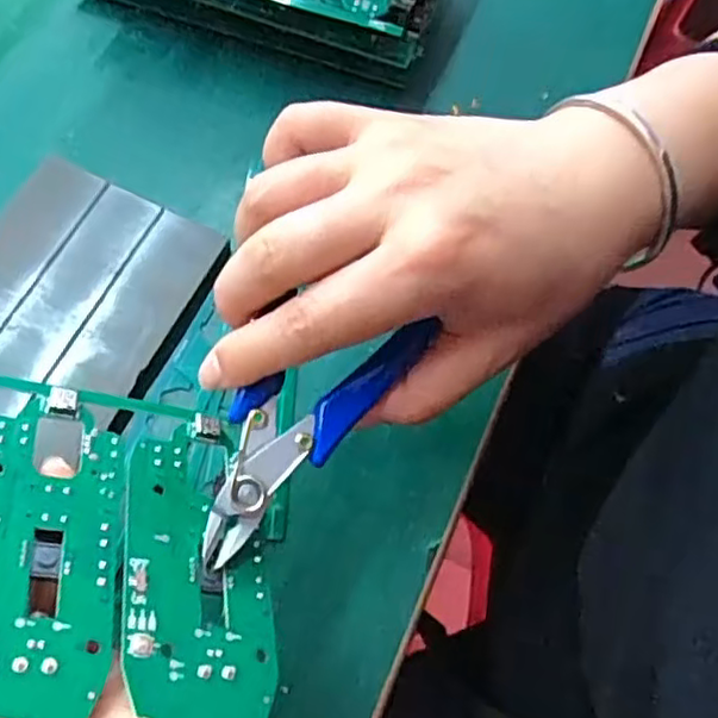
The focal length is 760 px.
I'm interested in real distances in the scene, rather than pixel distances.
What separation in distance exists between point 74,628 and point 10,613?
0.017 meters

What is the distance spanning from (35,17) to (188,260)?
179 mm

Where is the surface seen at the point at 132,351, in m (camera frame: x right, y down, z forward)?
(-0.099, -0.003, 0.319)

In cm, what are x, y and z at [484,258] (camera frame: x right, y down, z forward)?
(3.3, -2.7, 21.0)

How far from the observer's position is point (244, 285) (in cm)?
21.9

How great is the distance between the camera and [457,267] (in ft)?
0.681

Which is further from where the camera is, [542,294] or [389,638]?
[389,638]

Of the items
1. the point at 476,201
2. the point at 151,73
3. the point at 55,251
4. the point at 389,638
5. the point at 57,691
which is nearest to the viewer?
the point at 57,691

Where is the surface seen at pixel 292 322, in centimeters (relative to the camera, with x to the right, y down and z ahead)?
(-2.0, -1.1, 21.4)

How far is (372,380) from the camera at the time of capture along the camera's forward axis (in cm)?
24.0

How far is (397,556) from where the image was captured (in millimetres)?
310

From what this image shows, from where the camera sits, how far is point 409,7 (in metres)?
0.348

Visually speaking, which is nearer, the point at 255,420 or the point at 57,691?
the point at 57,691

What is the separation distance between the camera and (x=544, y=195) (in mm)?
221

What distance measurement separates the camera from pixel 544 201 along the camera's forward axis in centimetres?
22.0

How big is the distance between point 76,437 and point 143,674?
0.248 feet

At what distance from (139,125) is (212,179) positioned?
0.049m

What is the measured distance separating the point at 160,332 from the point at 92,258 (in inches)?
1.89

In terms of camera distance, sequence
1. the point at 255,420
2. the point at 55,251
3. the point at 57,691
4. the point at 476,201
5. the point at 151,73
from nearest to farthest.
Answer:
the point at 57,691 < the point at 476,201 < the point at 255,420 < the point at 55,251 < the point at 151,73

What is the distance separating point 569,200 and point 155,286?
0.613 feet

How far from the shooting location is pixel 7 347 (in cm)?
31.0

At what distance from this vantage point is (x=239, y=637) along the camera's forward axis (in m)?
0.216

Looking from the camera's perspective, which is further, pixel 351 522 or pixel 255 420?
pixel 351 522
